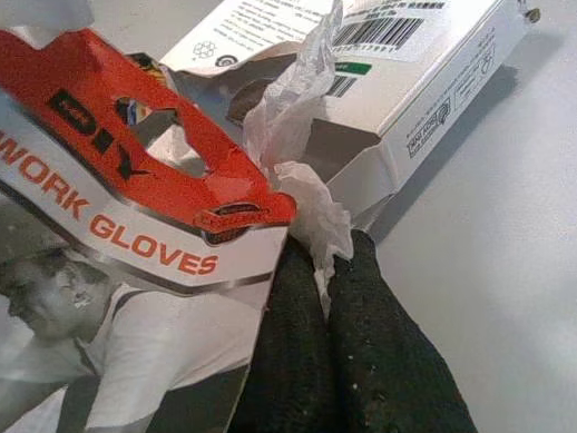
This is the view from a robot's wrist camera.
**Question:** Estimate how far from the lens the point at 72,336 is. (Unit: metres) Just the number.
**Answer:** 0.080

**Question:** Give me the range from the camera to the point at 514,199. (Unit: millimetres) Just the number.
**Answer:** 112

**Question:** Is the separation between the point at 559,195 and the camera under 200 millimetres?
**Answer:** Yes.

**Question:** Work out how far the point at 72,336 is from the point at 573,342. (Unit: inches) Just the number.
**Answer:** 3.7

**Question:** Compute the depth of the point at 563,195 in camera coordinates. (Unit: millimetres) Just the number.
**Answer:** 108

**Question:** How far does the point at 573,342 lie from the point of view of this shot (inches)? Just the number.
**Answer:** 3.4

